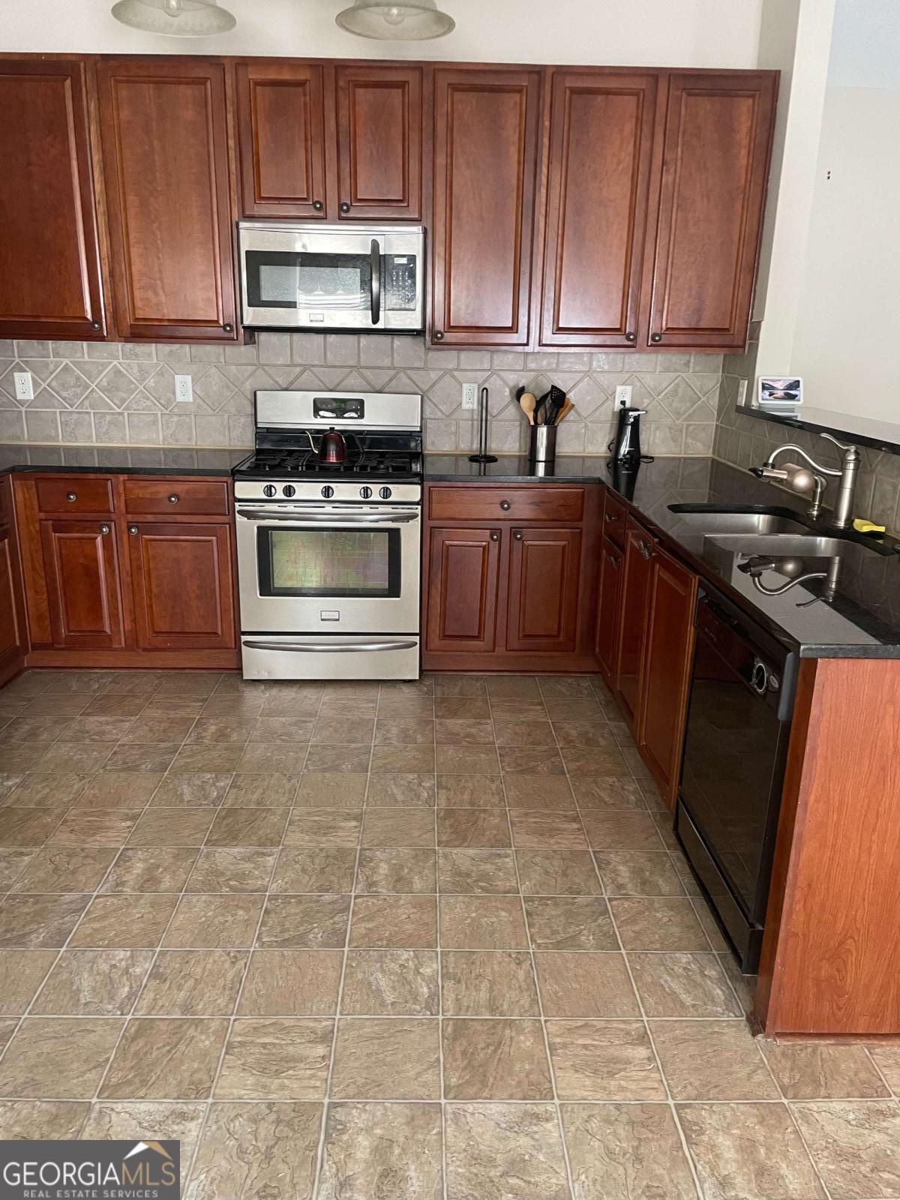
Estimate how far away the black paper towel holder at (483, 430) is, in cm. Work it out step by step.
Endpoints: (482, 386), (491, 463)
Actual size ≈ 35.0 cm
Size in pixels = √((491 - 482)² + (463 - 386)²) = 78 px
Focal length ≈ 900 px
Depth = focal length × actual size / size in pixels = 900 × 35.0 / 78 = 403.8 cm
